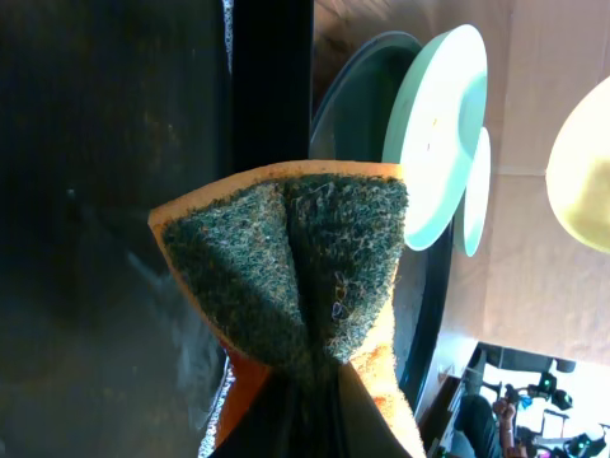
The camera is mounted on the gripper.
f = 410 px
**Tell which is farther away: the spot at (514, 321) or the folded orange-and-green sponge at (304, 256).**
spot at (514, 321)

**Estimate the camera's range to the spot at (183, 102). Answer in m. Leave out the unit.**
0.150

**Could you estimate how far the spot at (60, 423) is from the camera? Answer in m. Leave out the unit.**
0.125

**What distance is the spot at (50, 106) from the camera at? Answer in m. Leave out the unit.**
0.112

